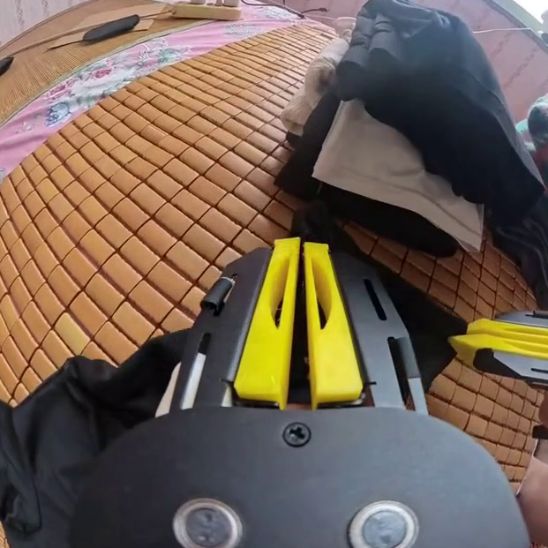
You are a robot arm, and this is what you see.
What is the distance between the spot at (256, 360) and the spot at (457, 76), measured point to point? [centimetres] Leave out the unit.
19.8
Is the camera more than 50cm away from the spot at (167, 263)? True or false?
false
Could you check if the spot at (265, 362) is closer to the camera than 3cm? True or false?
false
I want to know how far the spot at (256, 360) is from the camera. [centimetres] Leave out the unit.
7.3
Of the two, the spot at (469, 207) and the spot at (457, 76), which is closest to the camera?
spot at (457, 76)
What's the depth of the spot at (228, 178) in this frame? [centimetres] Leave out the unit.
26.3
